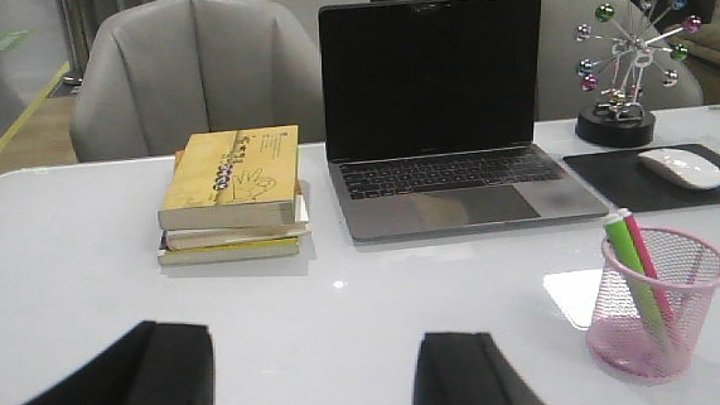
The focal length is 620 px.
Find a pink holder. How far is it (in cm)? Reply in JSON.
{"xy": [648, 318], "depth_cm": 47.5}
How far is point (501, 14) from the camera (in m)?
0.824
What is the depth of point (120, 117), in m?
1.100
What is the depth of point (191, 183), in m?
0.709
